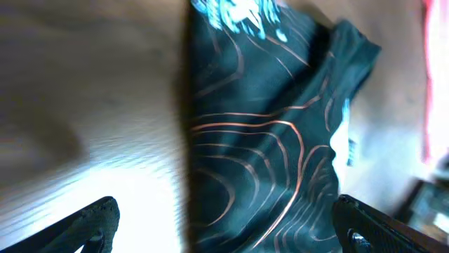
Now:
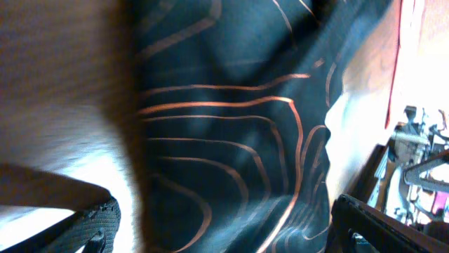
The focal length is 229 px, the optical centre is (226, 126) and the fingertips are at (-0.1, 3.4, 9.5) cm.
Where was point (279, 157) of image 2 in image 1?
[284, 162]
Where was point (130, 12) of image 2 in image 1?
[189, 72]
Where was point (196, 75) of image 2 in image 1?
[227, 107]
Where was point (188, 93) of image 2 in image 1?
[222, 117]
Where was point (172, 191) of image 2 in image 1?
[210, 177]
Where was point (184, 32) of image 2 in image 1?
[222, 82]
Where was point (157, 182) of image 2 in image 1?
[200, 172]
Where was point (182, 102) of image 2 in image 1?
[218, 122]
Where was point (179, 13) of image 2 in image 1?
[219, 70]
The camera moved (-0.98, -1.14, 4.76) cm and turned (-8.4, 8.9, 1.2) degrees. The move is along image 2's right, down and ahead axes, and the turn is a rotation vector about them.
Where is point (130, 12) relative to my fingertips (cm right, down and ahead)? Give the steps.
Same point in image 1: (189, 72)
Lens distortion: small
Corrected for the turn = (189, 72) rotated by (8.4, -8.9, -1.2) degrees = (147, 33)
Parallax in y = 33 - 12 = 21 px
Pixels from centre = 33 - 126 = -93 px
Depth = (focal length * move down - pixels from centre * move ahead) / parallax = (229 * (-1.14) - (-93) * 4.76) / 21 = (-261.06 - (-442.68)) / 21 = 181.62 / 21 = 8.6 cm
Right of the camera = (x - centre x) * depth / focal length = (130 - 226) * 8.6 / 229 = -3.6 cm
Down from the camera = (y - centre y) * depth / focal length = (12 - 126) * 8.6 / 229 = -4.3 cm
From the fingertips = (right, down, depth) - fingertips = (-3.6, -4.3, 8.6) - (-0.1, 3.4, 9.5) = (-3.5, -7.7, -0.9) cm
If I closed now, would that point be between the fingertips? no
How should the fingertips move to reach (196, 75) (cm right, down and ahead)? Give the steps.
Same point in image 1: (227, 107)
Lens distortion: small
Corrected for the turn = (227, 107) rotated by (8.4, -8.9, -1.2) degrees = (190, 72)
Parallax in x = 190 - 196 = -6 px, too small to triangulate
Depth by eye ≈ 9.7 cm
Right of the camera = (x - centre x) * depth / focal length = (196 - 226) * 9.7 / 229 = -1.3 cm
Down from the camera = (y - centre y) * depth / focal length = (75 - 126) * 9.7 / 229 = -2.2 cm
From the fingertips = (right, down, depth) - fingertips = (-1.3, -2.2, 9.7) - (-0.1, 3.4, 9.5) = (-1.2, -5.6, 0.2) cm
If I closed now, would that point be between the fingertips? no
